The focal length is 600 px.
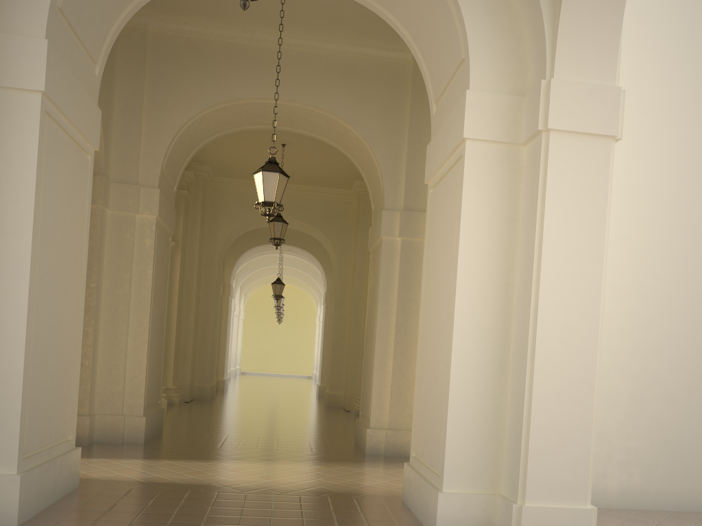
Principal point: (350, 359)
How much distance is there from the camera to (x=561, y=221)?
5.04 metres

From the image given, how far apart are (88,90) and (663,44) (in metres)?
6.46

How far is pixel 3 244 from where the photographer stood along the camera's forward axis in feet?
16.1

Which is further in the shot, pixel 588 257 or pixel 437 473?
pixel 437 473

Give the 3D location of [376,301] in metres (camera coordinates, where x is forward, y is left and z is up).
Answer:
(10.06, -0.42, 0.97)

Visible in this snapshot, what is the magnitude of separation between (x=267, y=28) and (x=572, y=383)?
24.8 ft

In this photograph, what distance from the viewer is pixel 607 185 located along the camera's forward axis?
5078 mm

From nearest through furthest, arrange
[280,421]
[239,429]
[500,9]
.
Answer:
1. [500,9]
2. [239,429]
3. [280,421]

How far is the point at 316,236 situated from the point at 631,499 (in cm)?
1412

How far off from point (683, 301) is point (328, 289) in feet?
54.0

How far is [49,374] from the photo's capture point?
5508 millimetres

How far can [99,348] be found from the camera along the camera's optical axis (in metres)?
9.23

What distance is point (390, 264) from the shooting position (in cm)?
983

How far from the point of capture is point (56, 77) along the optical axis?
5.13 m

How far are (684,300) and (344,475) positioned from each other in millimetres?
4678

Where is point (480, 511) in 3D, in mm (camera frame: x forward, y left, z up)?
(5341, -1156, -1365)

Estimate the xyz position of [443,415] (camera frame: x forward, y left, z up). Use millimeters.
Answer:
(5500, -851, -520)

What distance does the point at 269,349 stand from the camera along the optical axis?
146 feet

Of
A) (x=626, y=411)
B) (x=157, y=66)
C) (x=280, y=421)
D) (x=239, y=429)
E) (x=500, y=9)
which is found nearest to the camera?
(x=500, y=9)

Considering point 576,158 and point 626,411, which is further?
point 626,411

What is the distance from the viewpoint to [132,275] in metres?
9.38

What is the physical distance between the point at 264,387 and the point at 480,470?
21.1 m

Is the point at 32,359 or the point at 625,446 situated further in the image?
the point at 625,446
